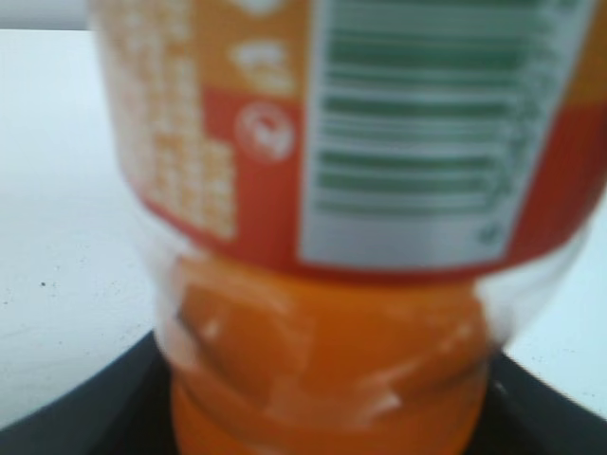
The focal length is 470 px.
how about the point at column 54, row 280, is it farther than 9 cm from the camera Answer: yep
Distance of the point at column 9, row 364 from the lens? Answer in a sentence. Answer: That's 14.0 cm.
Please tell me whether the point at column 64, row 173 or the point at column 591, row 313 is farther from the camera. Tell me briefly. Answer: Probably the point at column 64, row 173.
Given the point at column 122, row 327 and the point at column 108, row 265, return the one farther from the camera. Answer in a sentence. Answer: The point at column 108, row 265 is further.
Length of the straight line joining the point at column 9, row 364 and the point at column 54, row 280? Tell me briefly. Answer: Just about 3.6 cm.
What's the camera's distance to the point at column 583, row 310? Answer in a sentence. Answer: It's about 16.5 cm away.
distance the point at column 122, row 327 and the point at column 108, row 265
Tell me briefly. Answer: Estimated: 3.3 cm.
